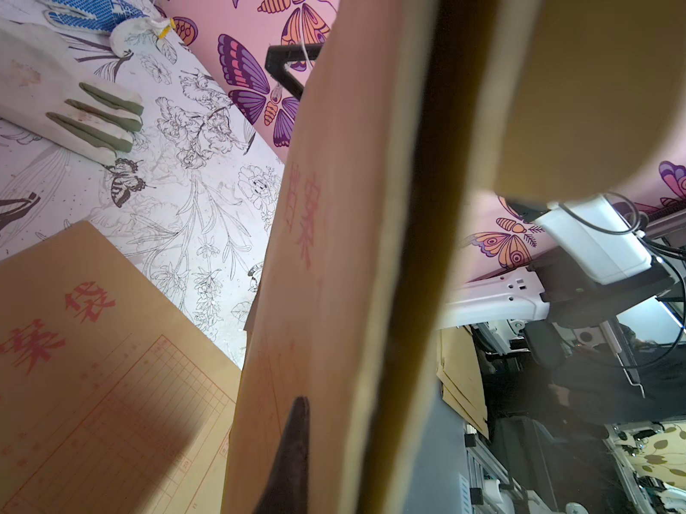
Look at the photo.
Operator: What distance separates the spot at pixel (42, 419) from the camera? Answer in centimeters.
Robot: About 23.1 cm
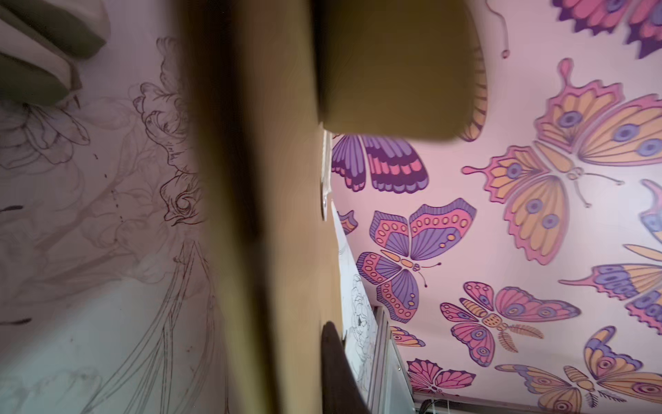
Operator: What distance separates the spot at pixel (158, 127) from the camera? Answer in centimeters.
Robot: About 16.2 cm
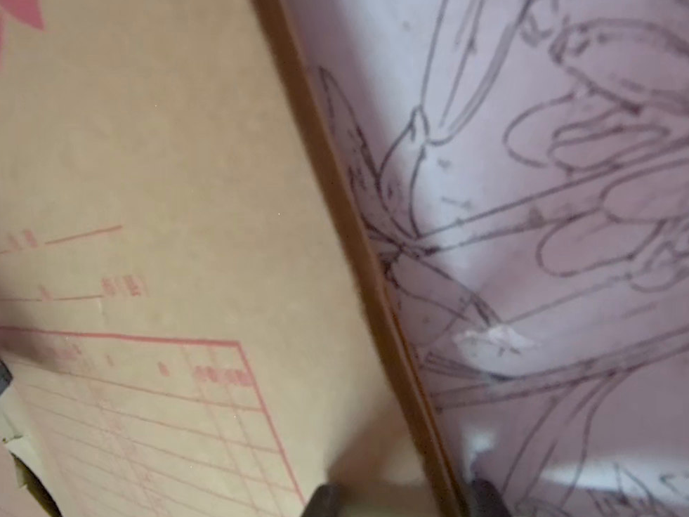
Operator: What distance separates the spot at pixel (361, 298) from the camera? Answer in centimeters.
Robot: About 7.9 cm
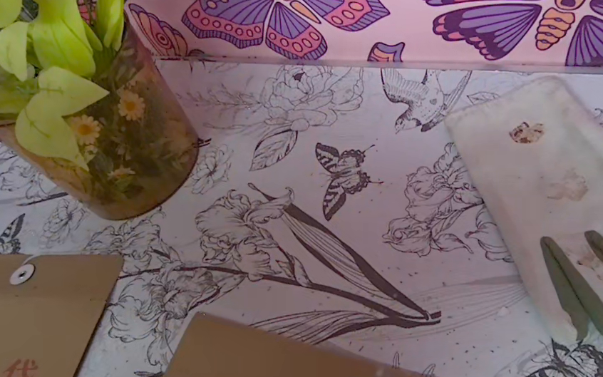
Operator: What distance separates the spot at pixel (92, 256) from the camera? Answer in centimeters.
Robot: About 56.1 cm
